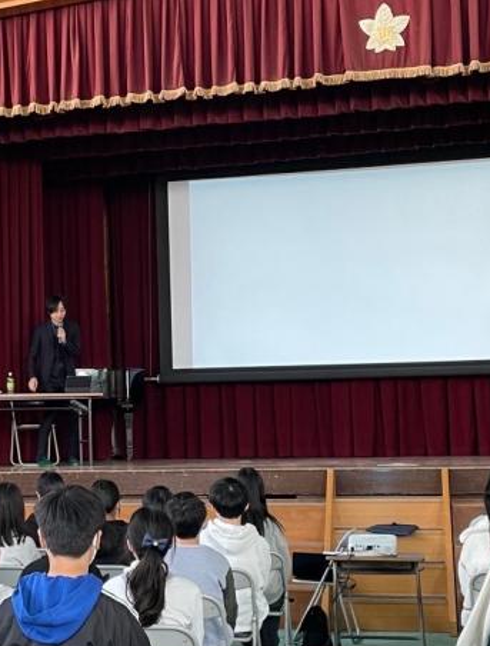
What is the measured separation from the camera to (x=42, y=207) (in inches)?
372

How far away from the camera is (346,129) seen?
8.24 m

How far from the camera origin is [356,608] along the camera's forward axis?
19.0ft

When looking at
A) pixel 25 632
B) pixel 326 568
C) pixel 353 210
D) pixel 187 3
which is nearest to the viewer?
pixel 25 632

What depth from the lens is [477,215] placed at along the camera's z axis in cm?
844

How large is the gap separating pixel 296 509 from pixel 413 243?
9.85 ft

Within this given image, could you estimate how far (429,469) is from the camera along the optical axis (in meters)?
6.35

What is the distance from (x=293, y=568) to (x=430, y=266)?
11.9ft

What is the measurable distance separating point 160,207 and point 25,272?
133 cm

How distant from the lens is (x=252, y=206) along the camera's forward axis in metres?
9.02

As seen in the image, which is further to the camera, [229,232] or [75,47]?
[229,232]

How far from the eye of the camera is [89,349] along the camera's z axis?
9834 mm

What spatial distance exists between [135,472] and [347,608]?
71.6 inches

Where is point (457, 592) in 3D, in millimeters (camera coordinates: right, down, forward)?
(1188, 1503, 5760)

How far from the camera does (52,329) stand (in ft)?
27.9

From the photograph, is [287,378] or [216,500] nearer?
[216,500]

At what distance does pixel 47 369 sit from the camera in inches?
333

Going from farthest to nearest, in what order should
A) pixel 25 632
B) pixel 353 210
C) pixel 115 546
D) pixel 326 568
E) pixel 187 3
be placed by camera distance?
1. pixel 353 210
2. pixel 187 3
3. pixel 326 568
4. pixel 115 546
5. pixel 25 632

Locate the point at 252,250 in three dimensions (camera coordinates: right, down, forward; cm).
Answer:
(6, -62, 895)

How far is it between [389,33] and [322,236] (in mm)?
2538

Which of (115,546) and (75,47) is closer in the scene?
(115,546)

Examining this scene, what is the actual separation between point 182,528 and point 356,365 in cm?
531

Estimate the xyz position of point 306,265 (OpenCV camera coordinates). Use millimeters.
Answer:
(519, -488, 8781)
